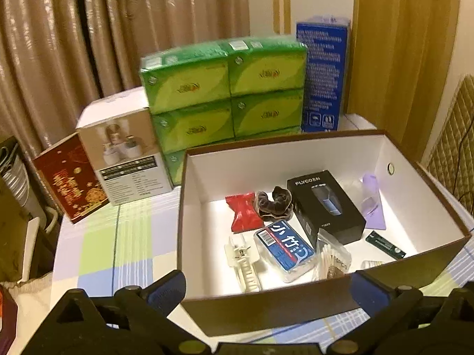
Fingers open to 6 cm. Is the black shaver box at [321, 204] too wide for them? (Y/N)
Answer: Y
Which way across the photo must the black shaver box at [321, 204] be dragged so that it reaches the red packet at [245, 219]? Answer right or left.
Answer: left
